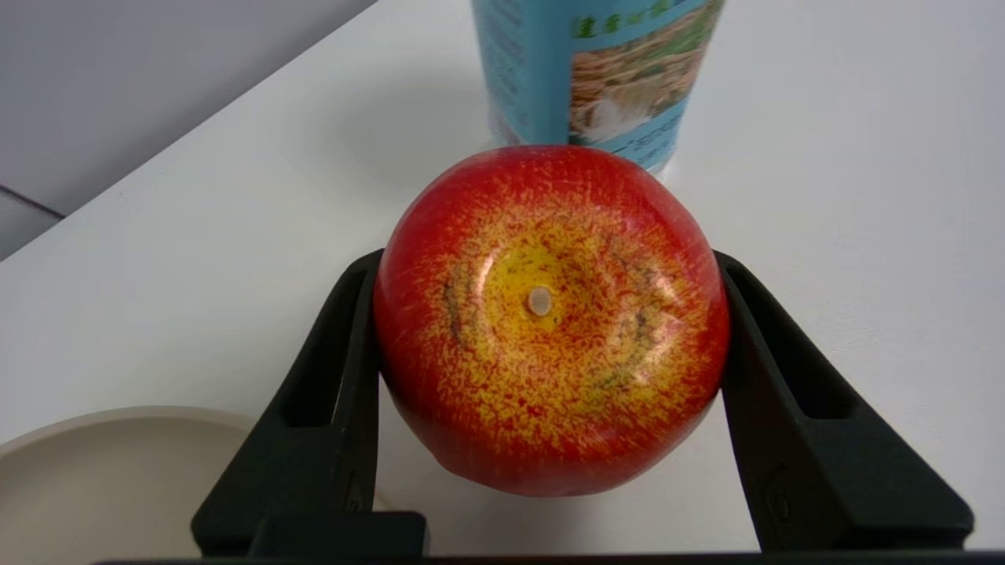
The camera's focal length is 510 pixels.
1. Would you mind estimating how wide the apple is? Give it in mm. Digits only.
65
